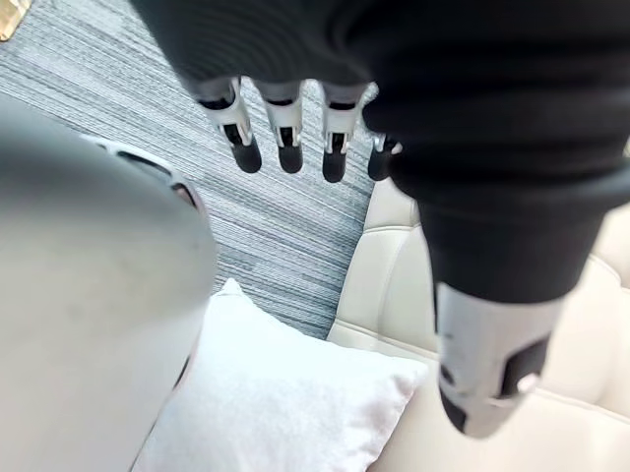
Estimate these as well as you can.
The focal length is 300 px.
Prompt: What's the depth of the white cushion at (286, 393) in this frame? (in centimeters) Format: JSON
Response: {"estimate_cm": 33.5}

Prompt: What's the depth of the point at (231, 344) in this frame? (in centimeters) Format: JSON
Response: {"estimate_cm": 42.5}

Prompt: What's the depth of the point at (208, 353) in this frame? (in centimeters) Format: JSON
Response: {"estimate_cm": 43.5}

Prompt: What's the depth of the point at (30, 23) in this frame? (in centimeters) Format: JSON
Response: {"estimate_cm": 45.4}

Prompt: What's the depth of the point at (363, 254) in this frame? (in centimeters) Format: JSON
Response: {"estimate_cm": 59.0}

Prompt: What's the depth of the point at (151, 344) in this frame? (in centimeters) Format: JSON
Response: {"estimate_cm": 14.0}

